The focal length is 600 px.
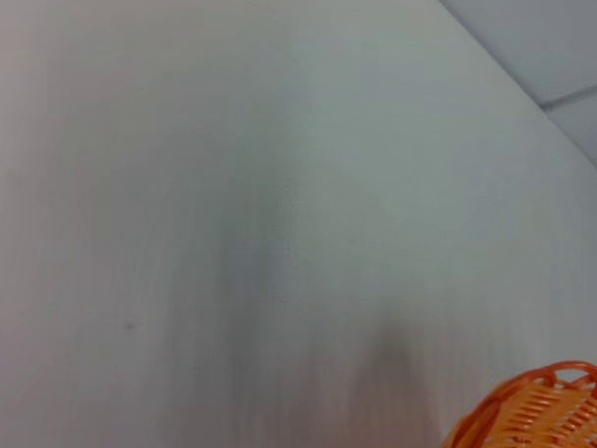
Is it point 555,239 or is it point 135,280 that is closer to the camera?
point 135,280

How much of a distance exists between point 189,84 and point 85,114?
43 millimetres

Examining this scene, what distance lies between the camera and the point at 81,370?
155mm

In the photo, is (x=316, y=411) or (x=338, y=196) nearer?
(x=316, y=411)

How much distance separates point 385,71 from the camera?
0.310 meters

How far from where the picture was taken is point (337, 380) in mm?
227

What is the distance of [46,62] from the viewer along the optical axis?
0.554ft

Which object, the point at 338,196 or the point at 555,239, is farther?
the point at 555,239

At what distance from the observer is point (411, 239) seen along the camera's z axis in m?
0.291

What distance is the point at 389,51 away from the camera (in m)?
0.317

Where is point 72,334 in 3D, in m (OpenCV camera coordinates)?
(-0.059, 0.029, 0.156)

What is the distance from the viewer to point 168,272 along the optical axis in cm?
18.2

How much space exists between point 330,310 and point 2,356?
123 mm

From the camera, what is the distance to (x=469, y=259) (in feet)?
1.086

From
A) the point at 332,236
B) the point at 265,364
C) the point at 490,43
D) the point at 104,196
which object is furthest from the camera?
the point at 490,43

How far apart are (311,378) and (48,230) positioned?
0.352 feet

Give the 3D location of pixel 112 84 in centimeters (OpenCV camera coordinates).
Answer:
(-5.7, -4.2, 18.3)

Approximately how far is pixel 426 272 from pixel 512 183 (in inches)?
5.65

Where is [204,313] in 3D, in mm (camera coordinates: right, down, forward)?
(-30, 28, 189)

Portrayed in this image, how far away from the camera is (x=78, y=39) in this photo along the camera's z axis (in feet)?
0.585

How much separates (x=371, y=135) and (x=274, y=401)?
0.457ft

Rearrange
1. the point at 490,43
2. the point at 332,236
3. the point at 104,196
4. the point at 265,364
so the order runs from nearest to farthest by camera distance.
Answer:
the point at 104,196 < the point at 265,364 < the point at 332,236 < the point at 490,43

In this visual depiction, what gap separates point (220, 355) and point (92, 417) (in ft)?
0.150
